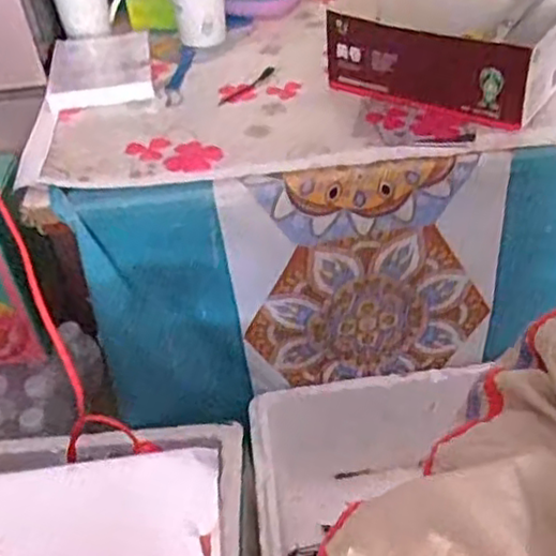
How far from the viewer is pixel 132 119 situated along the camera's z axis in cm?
89.0

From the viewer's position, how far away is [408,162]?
2.568ft

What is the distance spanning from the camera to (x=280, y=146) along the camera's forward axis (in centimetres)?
82.2

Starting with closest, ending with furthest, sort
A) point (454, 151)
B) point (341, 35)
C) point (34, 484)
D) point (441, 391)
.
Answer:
1. point (34, 484)
2. point (454, 151)
3. point (341, 35)
4. point (441, 391)

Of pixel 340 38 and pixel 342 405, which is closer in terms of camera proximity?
pixel 340 38

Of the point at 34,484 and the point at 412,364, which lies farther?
the point at 412,364

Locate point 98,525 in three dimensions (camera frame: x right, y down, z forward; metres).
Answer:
(-0.124, 0.170, 0.494)

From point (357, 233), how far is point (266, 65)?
283mm

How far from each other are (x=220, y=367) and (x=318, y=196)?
289 mm

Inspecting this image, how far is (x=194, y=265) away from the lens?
2.764ft

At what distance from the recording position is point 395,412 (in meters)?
0.97

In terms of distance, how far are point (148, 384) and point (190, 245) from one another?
217 millimetres

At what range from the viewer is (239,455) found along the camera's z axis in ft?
2.93

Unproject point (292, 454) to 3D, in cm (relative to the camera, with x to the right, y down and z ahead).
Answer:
(2.1, 25.0, 101.3)

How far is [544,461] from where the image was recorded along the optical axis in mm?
304

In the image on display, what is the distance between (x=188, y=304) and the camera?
883 millimetres

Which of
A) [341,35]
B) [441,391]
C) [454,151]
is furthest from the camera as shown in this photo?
[441,391]

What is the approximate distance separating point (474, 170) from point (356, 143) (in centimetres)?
13.3

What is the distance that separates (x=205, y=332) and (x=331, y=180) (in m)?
0.27

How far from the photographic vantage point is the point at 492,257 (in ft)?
2.88

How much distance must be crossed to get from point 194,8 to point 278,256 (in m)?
0.38

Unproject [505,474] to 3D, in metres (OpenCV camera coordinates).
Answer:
(0.097, 0.083, 0.299)

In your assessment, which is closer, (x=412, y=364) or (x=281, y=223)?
(x=281, y=223)
